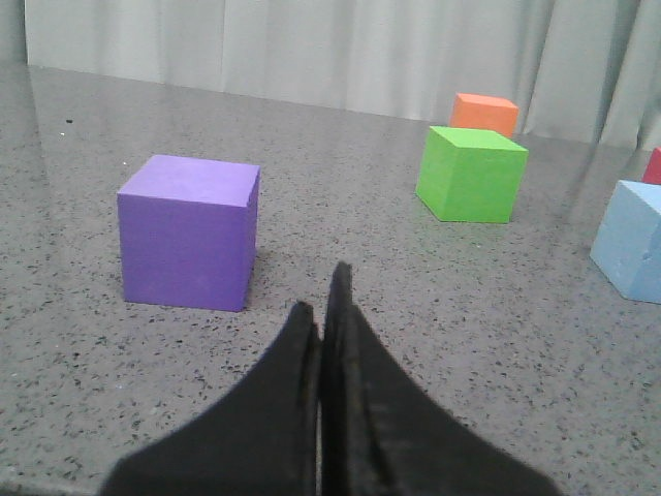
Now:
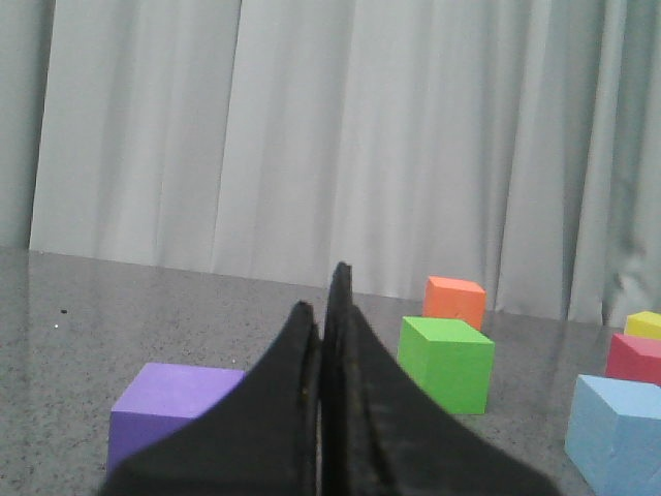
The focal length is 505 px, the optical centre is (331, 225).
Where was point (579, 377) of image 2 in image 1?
[619, 183]
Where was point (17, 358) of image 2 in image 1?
[24, 161]
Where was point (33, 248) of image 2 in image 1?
[32, 63]
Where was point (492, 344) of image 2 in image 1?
[525, 152]
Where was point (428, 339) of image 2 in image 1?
[456, 145]
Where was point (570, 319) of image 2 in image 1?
[602, 143]
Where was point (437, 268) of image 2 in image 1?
[465, 87]
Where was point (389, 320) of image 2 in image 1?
[412, 140]
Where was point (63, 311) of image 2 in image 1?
[69, 121]
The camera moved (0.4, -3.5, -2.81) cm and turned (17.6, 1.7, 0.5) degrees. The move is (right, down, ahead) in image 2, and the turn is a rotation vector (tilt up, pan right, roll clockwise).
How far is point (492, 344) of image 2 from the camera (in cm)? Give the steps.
Same point in image 1: (525, 152)
Lens distortion: small
Without the rotation = (525, 152) rotated by (-17.6, -1.7, -0.5) degrees = (508, 307)
Disparity in y = 307 - 344 = -37 px
Pixels from centre = 307 - 225 = 82 px
Depth = (focal length × move down - pixels from centre × move ahead) / disparity = (505 × (-3.5) - 82 × (-2.81)) / (-37) = (-1767.5 - (-230.42)) / (-37) = -1537.08 / (-37) = 41.5 cm
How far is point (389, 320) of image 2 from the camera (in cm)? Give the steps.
Same point in image 1: (412, 140)
Lens distortion: small
Without the rotation = (412, 140) rotated by (-17.6, -1.7, -0.5) degrees = (396, 296)
Disparity in y = 296 - 320 = -24 px
Pixels from centre = 296 - 225 = 71 px
Depth = (focal length × move down - pixels from centre × move ahead) / disparity = (505 × (-3.5) - 71 × (-2.81)) / (-24) = (-1767.5 - (-199.51)) / (-24) = -1567.99 / (-24) = 65.3 cm
